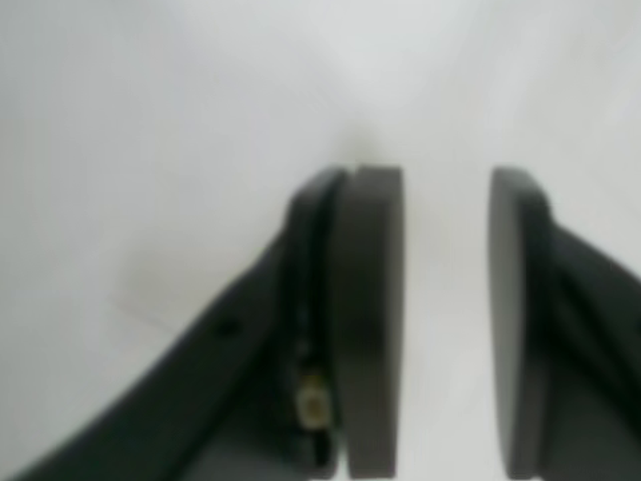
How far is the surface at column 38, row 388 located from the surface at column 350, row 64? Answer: 0.11 metres
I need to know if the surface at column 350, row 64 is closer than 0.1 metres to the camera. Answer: nope
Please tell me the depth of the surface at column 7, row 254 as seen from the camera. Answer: 0.20 metres
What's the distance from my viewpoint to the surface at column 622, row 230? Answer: 0.17 metres
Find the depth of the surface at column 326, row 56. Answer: 0.19 metres
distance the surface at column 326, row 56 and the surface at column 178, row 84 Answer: 0.04 metres
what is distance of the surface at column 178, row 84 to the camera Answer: 0.20 metres
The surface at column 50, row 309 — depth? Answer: 0.20 metres
